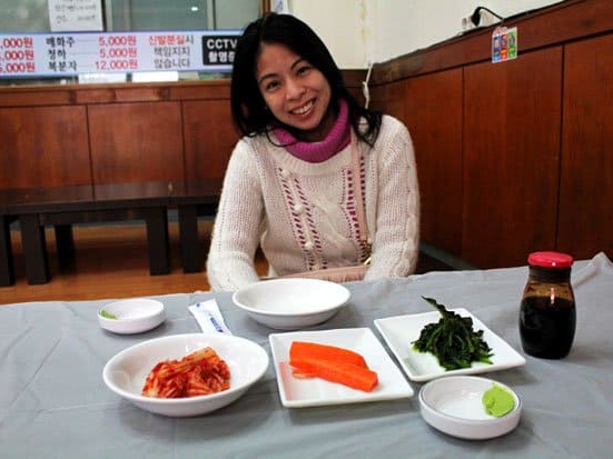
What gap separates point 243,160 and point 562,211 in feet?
3.49

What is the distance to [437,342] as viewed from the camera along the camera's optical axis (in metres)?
0.74

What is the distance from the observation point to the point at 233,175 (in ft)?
4.75

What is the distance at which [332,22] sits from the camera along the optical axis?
156 inches

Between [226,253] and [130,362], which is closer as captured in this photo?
[130,362]

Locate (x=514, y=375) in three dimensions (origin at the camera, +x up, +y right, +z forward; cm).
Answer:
(-17, 25, 69)

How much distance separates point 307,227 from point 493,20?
1.31 m

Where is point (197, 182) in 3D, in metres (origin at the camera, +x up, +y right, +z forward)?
(0.31, -0.72, 3.84)

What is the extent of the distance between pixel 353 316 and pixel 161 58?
12.1 feet

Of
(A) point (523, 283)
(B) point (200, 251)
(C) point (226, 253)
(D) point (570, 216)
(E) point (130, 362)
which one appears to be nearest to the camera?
(E) point (130, 362)

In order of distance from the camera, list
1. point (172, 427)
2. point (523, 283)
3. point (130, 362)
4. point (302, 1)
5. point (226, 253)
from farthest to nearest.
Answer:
point (302, 1)
point (226, 253)
point (523, 283)
point (130, 362)
point (172, 427)

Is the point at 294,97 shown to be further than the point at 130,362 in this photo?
Yes

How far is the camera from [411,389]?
24.9 inches

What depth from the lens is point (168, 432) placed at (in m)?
0.58

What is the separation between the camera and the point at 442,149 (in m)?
2.78

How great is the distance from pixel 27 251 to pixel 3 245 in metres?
0.12

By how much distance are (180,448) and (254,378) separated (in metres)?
0.11

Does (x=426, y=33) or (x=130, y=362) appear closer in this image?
(x=130, y=362)

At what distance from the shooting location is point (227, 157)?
414 centimetres

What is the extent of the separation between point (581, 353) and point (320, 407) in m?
0.36

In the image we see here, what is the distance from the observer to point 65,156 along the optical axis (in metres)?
4.05

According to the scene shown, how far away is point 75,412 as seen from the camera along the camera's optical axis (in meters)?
0.63

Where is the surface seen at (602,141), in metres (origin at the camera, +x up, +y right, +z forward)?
(0.25, 0.85, 1.65)
